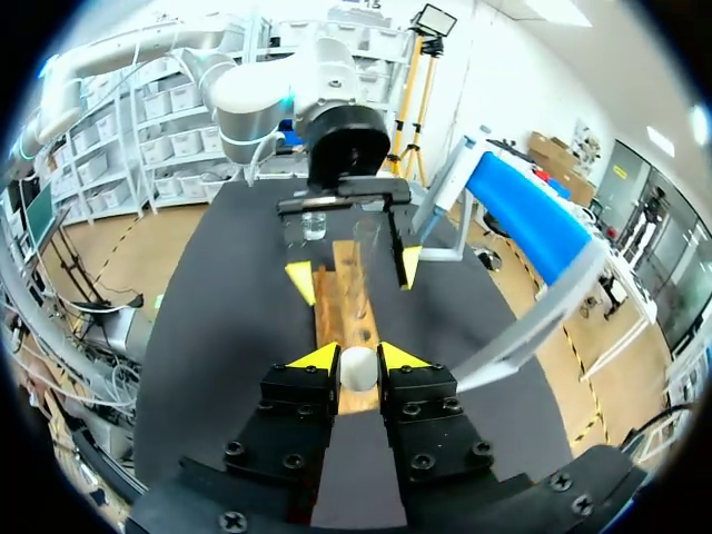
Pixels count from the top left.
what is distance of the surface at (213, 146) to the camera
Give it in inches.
58.2 inches.
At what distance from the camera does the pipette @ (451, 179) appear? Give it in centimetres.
31.2 centimetres.
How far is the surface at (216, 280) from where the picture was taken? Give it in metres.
0.381 metres.
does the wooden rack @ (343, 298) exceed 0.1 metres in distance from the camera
Yes.
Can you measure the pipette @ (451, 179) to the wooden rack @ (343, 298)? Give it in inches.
9.0 inches.
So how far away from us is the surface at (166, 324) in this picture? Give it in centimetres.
29.0 centimetres.
